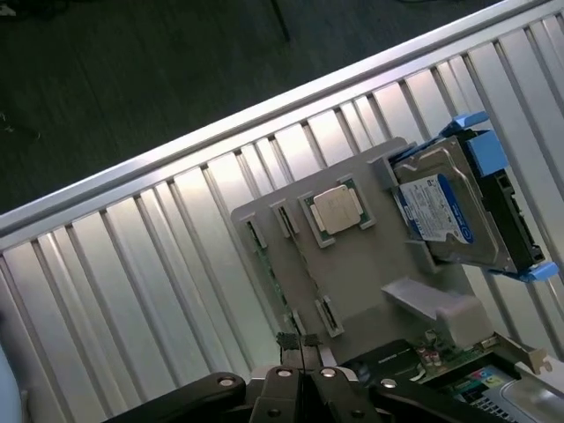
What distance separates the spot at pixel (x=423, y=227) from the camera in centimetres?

The spot at pixel (x=423, y=227) sits about 33.2 cm away.

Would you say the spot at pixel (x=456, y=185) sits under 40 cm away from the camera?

Yes

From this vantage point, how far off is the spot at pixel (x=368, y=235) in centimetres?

Roughly 37.2 cm from the viewpoint.

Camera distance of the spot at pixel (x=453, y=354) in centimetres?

That's 30.5 cm.

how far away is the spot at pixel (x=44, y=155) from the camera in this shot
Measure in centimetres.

Depth: 122.4 cm.

